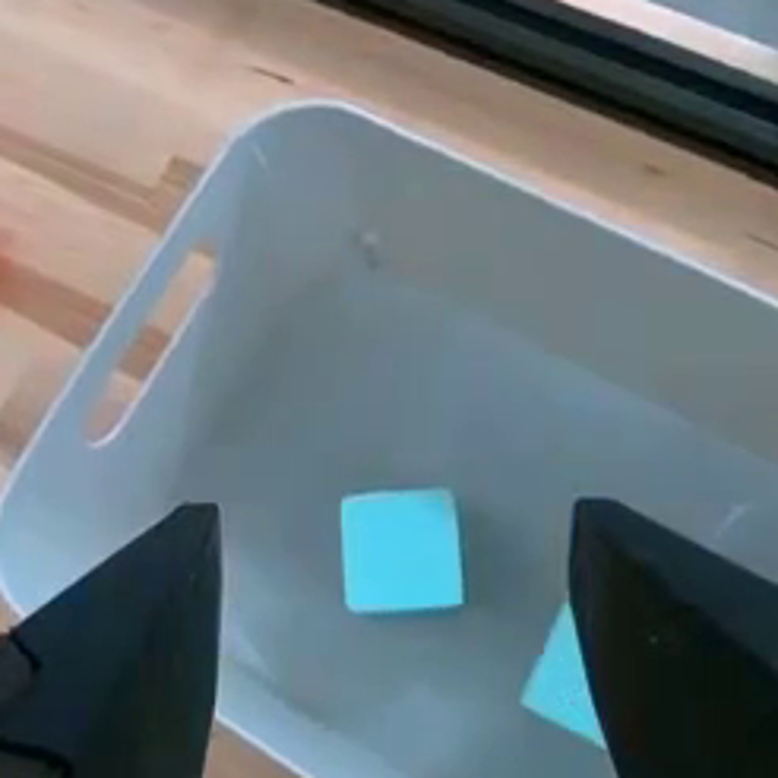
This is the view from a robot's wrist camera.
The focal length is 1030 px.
* **the small light teal cube at [400, 523] z distance from camera (cm):** 26.2
* **the light teal block at [555, 694] distance from viewpoint (cm):** 27.5
* **true width of the small light teal cube at [400, 523] (cm):** 3.0
